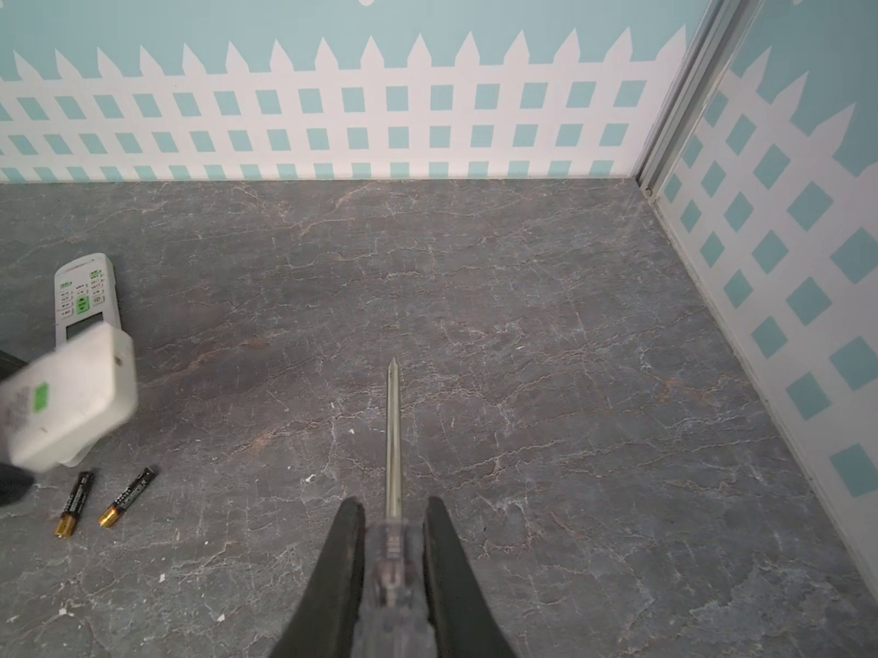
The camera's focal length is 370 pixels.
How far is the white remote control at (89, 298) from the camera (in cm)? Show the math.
Physical size ~ 6.3 cm
Endpoints: (55, 303), (115, 295)
Size in the image = sqrt((115 - 55)**2 + (303 - 295)**2) = 61 px
Distance = focal length * physical size / size in the image = 370 * 6.3 / 61 = 38.2 cm
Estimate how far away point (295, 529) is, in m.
0.272
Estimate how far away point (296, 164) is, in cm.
58.1
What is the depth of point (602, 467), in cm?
28.8
